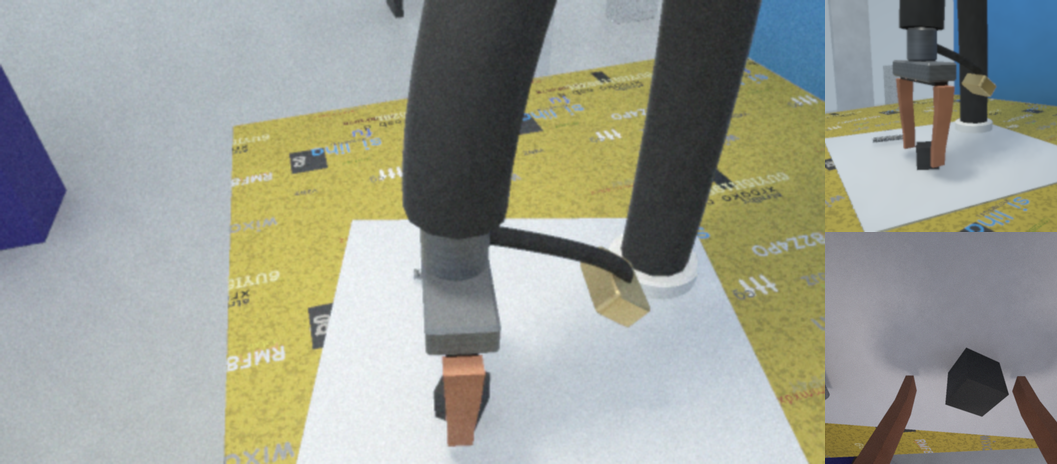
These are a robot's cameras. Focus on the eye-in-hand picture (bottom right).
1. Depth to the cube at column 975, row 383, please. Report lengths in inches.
4in.
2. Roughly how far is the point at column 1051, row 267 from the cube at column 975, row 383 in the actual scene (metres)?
0.09m.
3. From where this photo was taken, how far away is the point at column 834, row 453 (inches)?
13in.
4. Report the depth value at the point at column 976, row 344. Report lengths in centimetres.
13cm.
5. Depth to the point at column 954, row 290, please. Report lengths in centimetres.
11cm.
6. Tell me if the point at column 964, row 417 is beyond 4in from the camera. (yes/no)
Yes.
